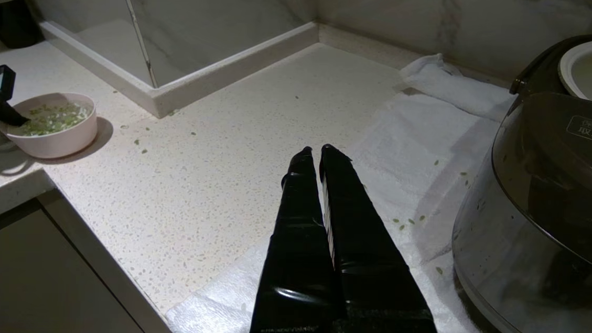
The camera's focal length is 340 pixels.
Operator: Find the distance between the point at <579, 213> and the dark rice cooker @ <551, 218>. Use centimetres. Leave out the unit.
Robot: 1.5
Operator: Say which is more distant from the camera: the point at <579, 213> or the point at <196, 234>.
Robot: point at <196, 234>
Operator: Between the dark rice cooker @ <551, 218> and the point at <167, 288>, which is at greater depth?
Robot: point at <167, 288>
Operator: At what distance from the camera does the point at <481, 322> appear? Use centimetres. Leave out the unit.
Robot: 29.8
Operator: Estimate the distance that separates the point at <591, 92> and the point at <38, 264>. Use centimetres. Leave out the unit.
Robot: 79.8
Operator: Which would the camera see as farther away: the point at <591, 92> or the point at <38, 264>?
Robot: point at <38, 264>
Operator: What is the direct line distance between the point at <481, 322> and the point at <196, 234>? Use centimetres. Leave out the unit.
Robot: 30.2
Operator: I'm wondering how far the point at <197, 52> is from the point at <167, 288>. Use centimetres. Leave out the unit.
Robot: 39.8
